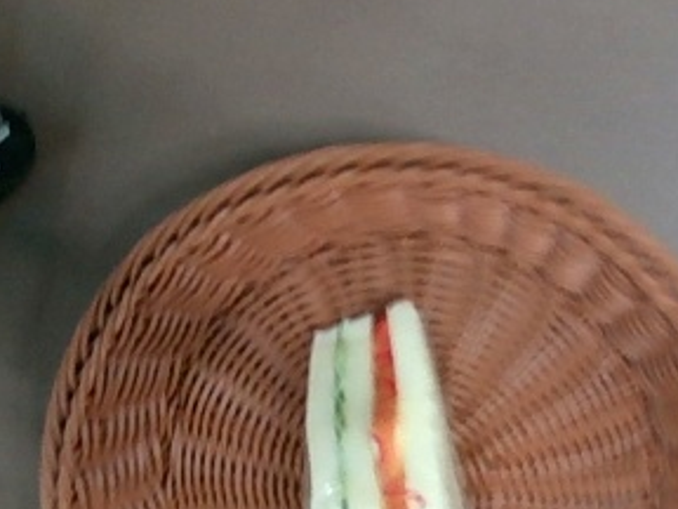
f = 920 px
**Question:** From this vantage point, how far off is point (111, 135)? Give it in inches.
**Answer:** 16 in

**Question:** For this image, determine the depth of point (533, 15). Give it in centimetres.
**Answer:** 38 cm

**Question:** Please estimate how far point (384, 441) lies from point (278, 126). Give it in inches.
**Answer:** 6 in

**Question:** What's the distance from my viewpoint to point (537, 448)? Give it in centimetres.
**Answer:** 38 cm

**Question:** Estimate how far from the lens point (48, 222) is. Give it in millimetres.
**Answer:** 423 mm

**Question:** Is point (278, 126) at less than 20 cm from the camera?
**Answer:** nope

